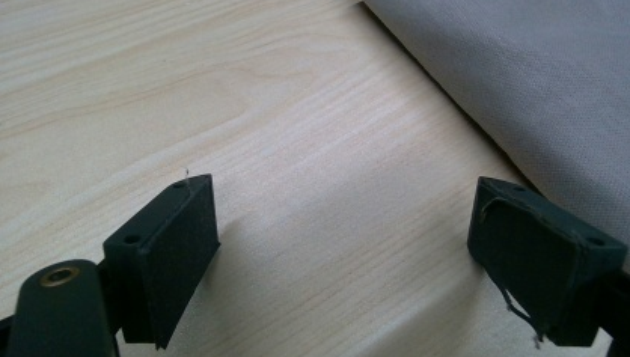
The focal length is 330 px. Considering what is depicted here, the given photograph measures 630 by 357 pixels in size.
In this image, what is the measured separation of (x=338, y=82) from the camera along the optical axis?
13.4cm

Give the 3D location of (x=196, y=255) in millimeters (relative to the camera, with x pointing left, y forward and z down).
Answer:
(28, 79, 18)

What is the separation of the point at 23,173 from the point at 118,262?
8.7 centimetres

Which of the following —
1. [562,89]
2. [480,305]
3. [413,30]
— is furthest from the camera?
[413,30]

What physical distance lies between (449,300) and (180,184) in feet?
0.267

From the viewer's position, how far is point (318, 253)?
10.0 centimetres

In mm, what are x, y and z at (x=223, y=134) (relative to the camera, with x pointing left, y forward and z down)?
(34, 121, -16)

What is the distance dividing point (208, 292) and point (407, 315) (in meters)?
0.058

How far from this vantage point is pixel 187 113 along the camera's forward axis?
0.413ft

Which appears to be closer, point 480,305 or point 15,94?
point 480,305

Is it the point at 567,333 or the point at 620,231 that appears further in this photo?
the point at 620,231

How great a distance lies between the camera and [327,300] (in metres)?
0.094

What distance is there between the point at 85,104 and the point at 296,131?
85 millimetres

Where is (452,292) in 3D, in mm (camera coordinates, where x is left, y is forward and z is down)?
(-40, 95, 34)

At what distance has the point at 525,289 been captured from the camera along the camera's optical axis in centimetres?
7.1

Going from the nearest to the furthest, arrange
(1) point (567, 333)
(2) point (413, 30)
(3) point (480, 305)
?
1. (1) point (567, 333)
2. (3) point (480, 305)
3. (2) point (413, 30)

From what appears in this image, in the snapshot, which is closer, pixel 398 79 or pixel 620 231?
pixel 620 231

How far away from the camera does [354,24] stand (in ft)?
0.495

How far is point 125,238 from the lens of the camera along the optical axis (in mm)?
61

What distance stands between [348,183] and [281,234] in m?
0.029

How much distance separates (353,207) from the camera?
107 mm

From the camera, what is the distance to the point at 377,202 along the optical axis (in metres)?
0.108

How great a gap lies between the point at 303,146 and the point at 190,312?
64mm
